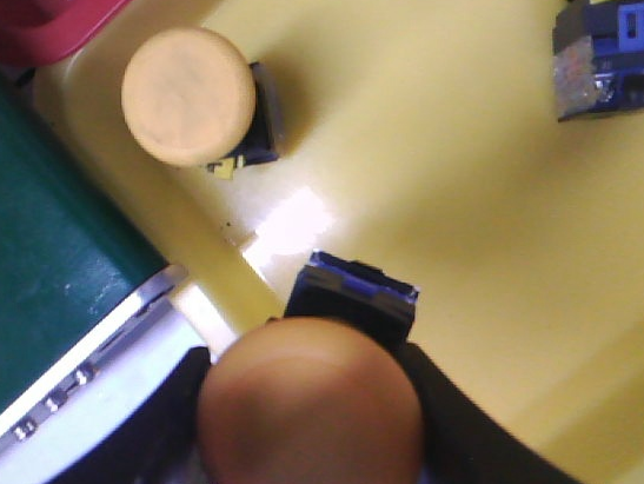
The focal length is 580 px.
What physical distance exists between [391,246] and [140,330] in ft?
0.371

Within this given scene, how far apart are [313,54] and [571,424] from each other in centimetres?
17.6

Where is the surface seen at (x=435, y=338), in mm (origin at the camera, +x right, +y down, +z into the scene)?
(46, 39, 238)

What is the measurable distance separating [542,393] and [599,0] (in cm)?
14.5

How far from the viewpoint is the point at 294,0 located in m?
0.231

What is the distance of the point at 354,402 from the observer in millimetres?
89

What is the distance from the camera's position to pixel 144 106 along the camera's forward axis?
0.162m

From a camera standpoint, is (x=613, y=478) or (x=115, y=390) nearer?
(x=613, y=478)

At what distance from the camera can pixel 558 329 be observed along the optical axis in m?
0.233

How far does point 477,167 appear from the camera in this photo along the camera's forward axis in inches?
9.06

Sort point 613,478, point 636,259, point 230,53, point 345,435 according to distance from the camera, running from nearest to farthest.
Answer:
point 345,435
point 230,53
point 613,478
point 636,259

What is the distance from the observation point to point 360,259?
0.237m

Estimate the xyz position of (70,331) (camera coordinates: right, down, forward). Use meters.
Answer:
(-0.078, 0.028, 0.177)

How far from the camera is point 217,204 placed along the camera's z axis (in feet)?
0.788

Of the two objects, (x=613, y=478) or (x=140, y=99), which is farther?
(x=613, y=478)

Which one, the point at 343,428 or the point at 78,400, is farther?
the point at 78,400

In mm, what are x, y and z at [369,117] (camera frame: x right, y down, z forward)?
(19, -50, 232)

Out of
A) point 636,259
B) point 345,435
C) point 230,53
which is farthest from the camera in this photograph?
point 636,259

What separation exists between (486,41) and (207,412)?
18.8cm

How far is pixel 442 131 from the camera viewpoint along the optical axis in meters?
0.230

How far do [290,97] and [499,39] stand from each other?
84 millimetres

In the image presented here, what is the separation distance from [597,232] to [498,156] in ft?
0.155

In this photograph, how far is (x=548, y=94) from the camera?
22.5 cm
